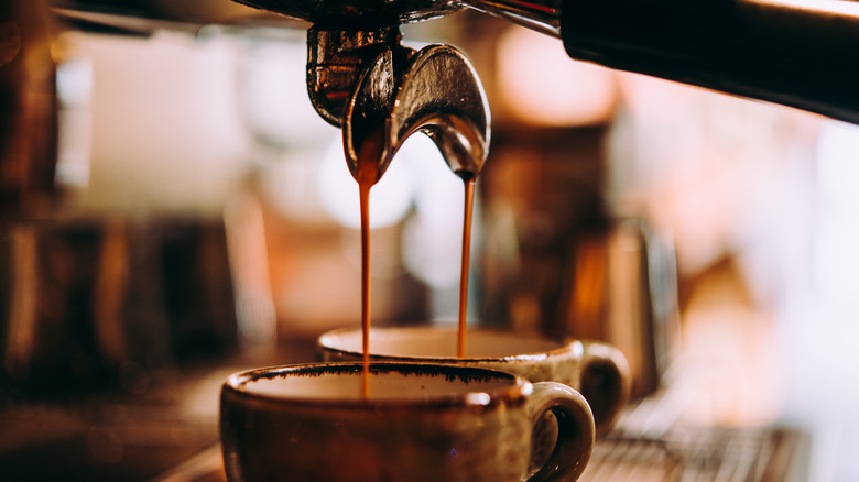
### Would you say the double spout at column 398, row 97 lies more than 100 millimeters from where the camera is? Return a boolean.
true

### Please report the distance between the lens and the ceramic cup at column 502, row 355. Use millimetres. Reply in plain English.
From where the picture was taken, the ceramic cup at column 502, row 355 is about 398 millimeters away.

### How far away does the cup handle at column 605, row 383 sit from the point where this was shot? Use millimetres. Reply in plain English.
The picture puts the cup handle at column 605, row 383 at a depth of 404 millimeters.

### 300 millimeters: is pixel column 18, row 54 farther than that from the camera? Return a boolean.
true

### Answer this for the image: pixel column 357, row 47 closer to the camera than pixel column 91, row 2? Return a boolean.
true

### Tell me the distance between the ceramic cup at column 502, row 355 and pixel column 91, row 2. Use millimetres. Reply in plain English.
A string stretched from the ceramic cup at column 502, row 355 to pixel column 91, row 2 would measure 188 millimeters.

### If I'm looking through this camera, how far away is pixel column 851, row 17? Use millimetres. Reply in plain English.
Pixel column 851, row 17 is at a depth of 303 millimeters.

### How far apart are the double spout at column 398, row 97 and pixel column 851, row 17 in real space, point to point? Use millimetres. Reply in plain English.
The double spout at column 398, row 97 and pixel column 851, row 17 sit about 112 millimeters from each other.

